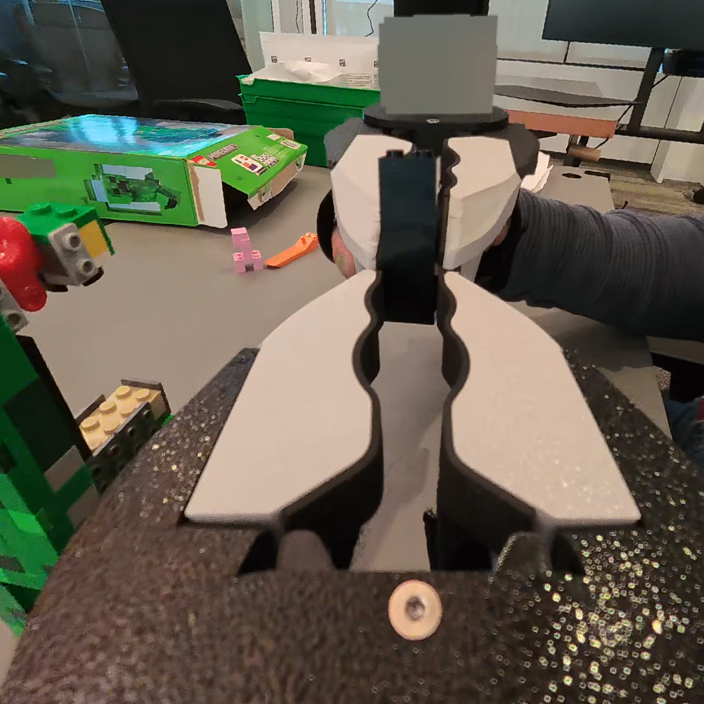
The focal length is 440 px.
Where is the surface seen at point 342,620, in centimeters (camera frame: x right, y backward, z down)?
(0.0, -5.3, 2.9)

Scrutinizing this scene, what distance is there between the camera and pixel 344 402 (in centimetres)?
8.4

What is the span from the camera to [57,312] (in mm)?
371

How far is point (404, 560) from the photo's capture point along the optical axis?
0.668 feet

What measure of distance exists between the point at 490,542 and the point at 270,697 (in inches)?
1.60

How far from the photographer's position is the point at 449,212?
0.126m

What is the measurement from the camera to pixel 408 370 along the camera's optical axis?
307mm

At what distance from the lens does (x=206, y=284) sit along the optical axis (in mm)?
407

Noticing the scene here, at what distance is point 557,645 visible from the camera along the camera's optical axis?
0.048 m

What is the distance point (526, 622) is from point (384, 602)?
0.053ft

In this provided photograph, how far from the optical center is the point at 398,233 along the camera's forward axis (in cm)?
12.0

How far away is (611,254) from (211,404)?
0.278 meters

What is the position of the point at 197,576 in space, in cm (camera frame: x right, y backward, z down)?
(-1.9, -6.3, 2.8)

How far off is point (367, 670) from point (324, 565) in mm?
14

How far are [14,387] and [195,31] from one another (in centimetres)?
161.9

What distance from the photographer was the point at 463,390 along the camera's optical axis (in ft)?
0.274

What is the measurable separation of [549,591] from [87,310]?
40.0 cm

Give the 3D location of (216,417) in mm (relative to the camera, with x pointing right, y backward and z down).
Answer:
(-23, -84, 11)
